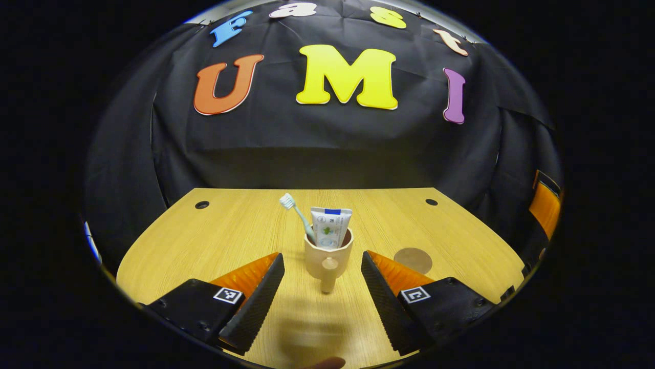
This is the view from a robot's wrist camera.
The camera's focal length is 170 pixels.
Distance between the toothpaste seen at (330, 227) and the round brown coaster seen at (412, 260) please
Roughly is fine. Reply in plain English. -> approx 223 mm
Which is closer to where the photo was taken from, the cup seen at (328, 256) or the round brown coaster seen at (412, 260)? Reply in plain English. -> The cup sits closer.
Distance of the toothpaste seen at (330, 227) from camera < 90 mm? Return a boolean. -> False
The point at (427, 145) and the point at (386, 104): which is further from the camera? Reply in plain English. -> the point at (427, 145)
distance from camera to the wooden desktop seen at (240, 230)? Roughly is fine. Reply in plain English. -> The camera is 322 mm from the wooden desktop seen at (240, 230).
I wonder if the point at (349, 282) is further away from the camera than the point at (190, 216). Return a boolean. -> False
